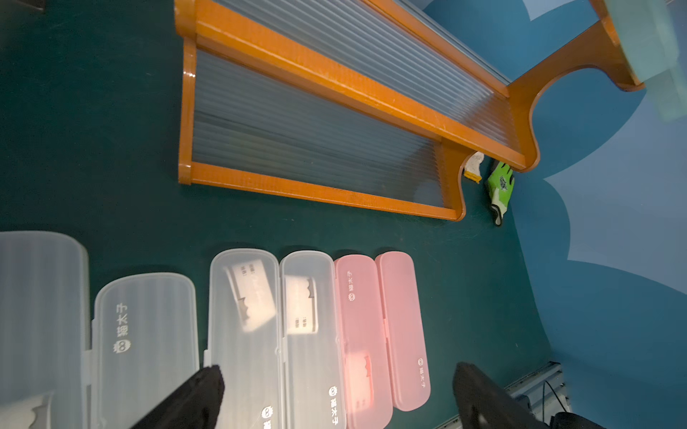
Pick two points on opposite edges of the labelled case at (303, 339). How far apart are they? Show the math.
Actual span ~ 7.0 cm
Edges: (284, 341), (339, 338)
Span in the image = sqrt((339 - 284)**2 + (341 - 338)**2) = 55 px
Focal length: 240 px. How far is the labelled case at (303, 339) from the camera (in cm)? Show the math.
Distance = focal length * actual span / span in the image = 240 * 7.0 / 55 = 30.5 cm
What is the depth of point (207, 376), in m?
0.082
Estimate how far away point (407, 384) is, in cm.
34.8
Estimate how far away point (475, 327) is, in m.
0.469
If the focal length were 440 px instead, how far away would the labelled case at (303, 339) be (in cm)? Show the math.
Distance = focal length * actual span / span in the image = 440 * 7.0 / 55 = 56.0 cm
